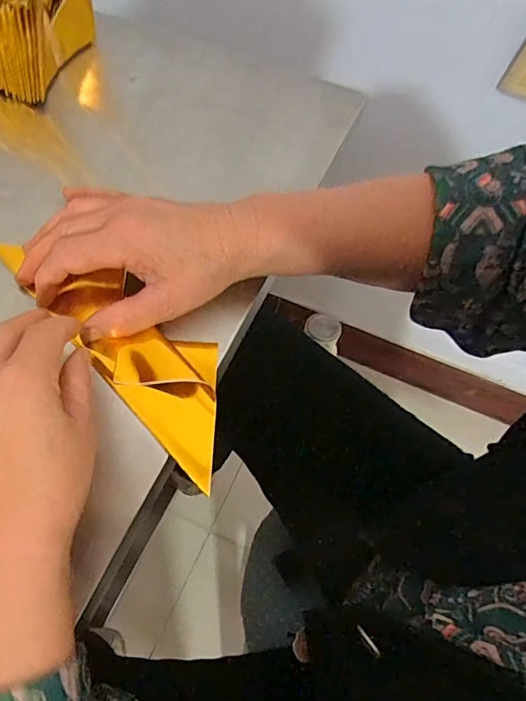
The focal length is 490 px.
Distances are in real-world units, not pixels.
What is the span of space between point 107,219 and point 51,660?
0.825 ft

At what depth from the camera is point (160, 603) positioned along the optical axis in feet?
2.930

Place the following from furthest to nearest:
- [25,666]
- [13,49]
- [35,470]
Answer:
[13,49]
[35,470]
[25,666]

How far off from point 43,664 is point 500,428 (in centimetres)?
117.1

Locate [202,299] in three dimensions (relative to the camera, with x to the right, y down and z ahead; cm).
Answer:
(-4.4, -3.1, 32.4)

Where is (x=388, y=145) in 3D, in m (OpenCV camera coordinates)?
(0.166, -0.287, 0.804)

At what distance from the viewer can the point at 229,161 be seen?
42.0 centimetres

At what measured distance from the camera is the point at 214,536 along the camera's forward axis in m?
0.974

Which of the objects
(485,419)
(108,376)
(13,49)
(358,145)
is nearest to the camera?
(108,376)

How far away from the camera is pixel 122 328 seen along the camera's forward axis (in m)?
0.312

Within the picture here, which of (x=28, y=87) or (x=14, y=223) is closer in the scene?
(x=14, y=223)

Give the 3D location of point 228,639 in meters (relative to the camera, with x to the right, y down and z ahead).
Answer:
(-0.072, 0.573, 0.892)

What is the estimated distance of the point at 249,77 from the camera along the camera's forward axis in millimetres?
462

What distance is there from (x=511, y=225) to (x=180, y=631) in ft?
2.875

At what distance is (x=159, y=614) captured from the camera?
0.882 metres

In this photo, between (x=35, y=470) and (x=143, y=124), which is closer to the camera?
(x=35, y=470)

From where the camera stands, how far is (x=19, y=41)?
0.380 metres

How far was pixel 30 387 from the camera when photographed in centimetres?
21.2

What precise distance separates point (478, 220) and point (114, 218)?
22.8cm

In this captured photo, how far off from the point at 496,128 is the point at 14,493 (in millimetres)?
785

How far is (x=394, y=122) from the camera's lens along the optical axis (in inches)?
30.42

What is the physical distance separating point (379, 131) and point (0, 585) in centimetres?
77.7
